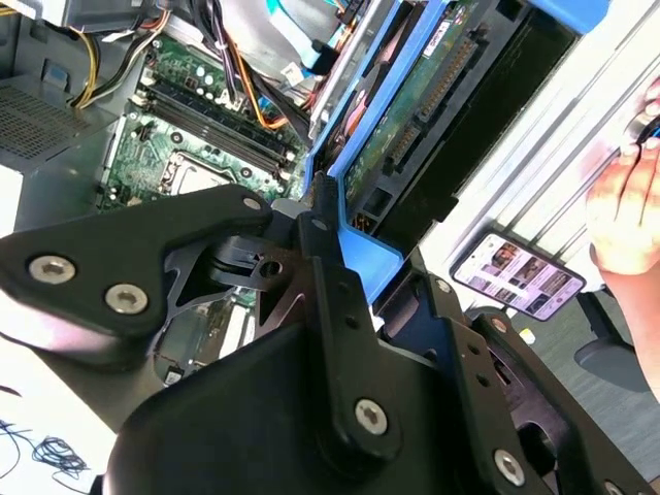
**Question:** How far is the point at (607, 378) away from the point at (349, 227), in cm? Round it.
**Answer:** About 87 centimeters, straight-line.

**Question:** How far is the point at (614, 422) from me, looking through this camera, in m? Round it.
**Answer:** 2.02 meters, roughly.

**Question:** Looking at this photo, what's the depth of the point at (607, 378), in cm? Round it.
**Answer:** The depth is 77 centimeters.

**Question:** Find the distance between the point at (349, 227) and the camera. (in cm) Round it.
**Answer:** The point at (349, 227) sits about 13 centimeters away.

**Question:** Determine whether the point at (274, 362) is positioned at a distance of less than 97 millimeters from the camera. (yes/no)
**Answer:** Yes.

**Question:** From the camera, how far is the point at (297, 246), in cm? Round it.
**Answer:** The camera is 11 centimeters from the point at (297, 246).

